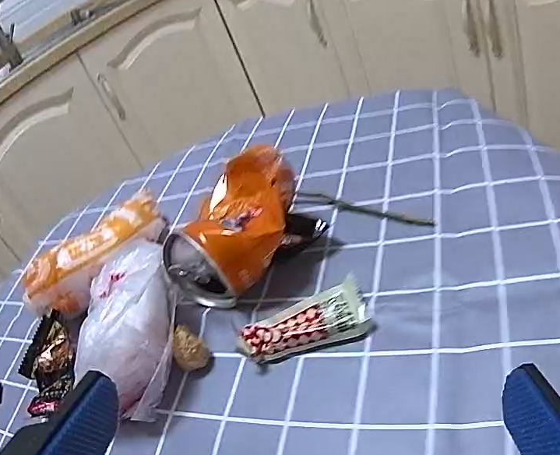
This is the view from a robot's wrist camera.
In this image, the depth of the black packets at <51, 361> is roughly 0.280 meters.
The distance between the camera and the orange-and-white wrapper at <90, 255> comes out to 0.313 meters.
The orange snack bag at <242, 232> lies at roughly 0.260 meters from the camera.
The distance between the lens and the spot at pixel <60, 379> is 0.276 meters.
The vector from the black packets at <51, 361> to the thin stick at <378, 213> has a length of 0.232 meters.
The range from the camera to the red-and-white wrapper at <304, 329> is 0.239 meters.
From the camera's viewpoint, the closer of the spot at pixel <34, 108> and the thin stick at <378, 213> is the thin stick at <378, 213>.
